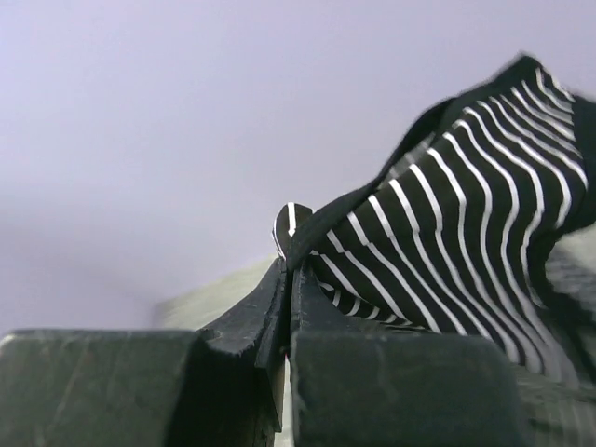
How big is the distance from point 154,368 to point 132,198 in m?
0.800

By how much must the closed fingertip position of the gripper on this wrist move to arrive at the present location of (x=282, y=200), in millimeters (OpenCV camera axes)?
(-42, -62, 605)

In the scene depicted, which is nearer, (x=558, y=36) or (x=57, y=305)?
(x=558, y=36)

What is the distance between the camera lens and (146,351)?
0.033m

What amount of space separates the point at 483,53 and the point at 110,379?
2.008ft

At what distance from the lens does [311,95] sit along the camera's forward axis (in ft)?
1.861

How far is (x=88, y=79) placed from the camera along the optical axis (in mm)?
543

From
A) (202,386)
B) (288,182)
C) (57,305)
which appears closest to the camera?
(202,386)

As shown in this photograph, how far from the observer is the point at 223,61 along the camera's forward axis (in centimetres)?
52.2

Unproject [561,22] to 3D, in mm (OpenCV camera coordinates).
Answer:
(344, -268, 486)

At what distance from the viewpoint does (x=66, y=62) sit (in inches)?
20.56

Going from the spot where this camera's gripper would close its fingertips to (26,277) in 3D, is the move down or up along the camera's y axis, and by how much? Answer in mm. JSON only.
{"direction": "down", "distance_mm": 106}

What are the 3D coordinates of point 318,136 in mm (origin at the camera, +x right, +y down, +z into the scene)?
(21, -147, 628)

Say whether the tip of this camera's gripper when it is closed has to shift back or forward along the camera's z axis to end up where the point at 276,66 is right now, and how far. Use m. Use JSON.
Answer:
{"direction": "forward", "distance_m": 0.380}

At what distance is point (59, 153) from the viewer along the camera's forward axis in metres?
0.656

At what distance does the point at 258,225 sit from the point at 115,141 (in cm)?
33.0

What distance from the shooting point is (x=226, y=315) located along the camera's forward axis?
0.088m

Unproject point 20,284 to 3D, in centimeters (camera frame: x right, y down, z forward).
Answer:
(-62.8, 13.8, 79.8)

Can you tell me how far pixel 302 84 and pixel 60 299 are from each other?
0.755m

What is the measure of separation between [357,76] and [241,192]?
323mm

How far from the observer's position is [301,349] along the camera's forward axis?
3.2 cm

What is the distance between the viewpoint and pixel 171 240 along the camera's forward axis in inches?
34.12

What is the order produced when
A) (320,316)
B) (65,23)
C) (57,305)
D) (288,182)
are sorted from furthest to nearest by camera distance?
1. (57,305)
2. (288,182)
3. (65,23)
4. (320,316)

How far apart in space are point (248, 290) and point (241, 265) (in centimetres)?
8.4

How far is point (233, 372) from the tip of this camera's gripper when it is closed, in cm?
10.1

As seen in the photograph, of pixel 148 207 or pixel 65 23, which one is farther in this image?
pixel 148 207
